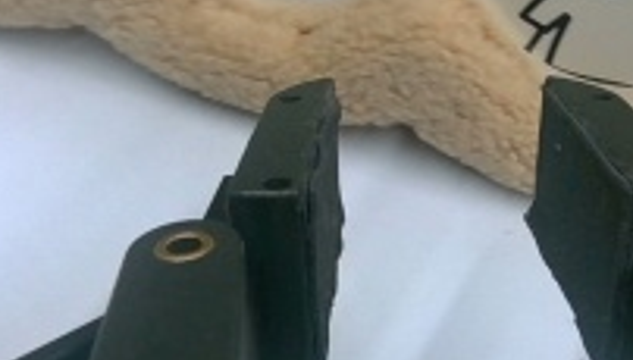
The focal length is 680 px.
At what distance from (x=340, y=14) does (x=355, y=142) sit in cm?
3.5

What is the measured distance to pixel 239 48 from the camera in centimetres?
18.0

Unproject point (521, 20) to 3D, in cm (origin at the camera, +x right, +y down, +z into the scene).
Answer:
(5.4, -4.2, 17.2)

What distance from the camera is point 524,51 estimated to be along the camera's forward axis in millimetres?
176

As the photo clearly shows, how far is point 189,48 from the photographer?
183mm

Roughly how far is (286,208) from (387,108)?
11.0cm

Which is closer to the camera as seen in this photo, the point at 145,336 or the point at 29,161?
the point at 145,336

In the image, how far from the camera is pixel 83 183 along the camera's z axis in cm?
17.2

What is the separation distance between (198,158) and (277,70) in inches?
1.20

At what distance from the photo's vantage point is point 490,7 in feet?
0.562

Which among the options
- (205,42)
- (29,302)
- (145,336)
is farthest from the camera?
(205,42)

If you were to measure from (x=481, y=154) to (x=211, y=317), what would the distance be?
13.0cm

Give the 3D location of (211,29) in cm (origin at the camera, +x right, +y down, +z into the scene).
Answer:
(-2.7, -3.9, 18.1)

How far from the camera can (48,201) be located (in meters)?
0.169

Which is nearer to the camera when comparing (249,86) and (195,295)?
(195,295)

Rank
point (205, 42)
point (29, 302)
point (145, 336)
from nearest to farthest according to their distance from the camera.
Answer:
point (145, 336)
point (29, 302)
point (205, 42)

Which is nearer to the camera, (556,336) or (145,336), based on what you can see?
(145,336)

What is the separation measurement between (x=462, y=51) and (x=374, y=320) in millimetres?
71

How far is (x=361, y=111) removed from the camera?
0.604 ft

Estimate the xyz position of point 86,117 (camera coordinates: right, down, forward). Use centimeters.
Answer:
(-5.8, -1.6, 18.2)

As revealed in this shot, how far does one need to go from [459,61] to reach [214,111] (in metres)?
0.067

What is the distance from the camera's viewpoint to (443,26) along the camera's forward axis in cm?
16.9

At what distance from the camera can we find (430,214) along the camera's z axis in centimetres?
17.6
